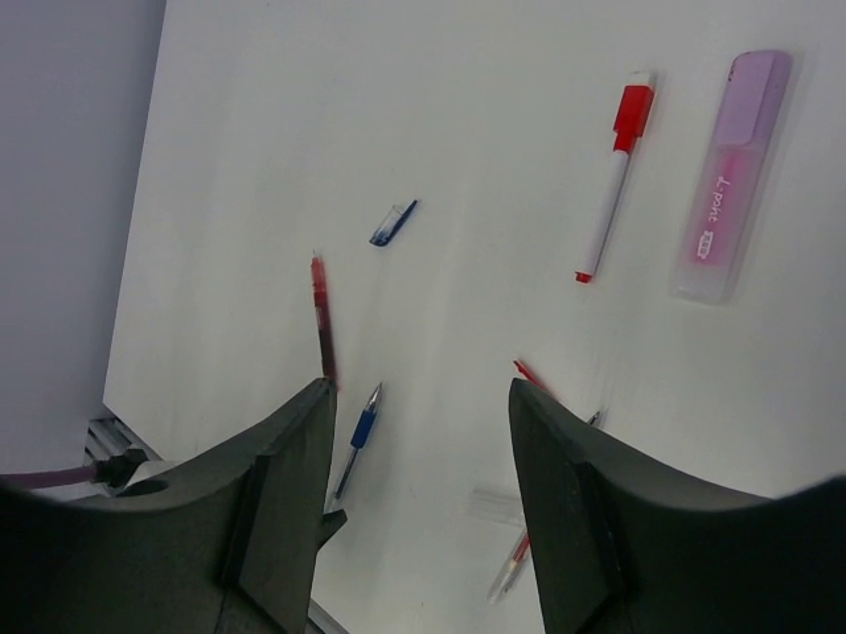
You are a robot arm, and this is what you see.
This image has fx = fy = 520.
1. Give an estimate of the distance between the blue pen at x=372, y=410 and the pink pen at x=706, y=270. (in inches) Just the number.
9.5
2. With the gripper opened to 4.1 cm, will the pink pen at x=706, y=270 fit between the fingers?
yes
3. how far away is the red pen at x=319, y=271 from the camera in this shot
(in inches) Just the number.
17.2
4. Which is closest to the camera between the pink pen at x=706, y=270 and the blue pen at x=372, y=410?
pink pen
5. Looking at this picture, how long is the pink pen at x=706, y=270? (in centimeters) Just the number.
11.7
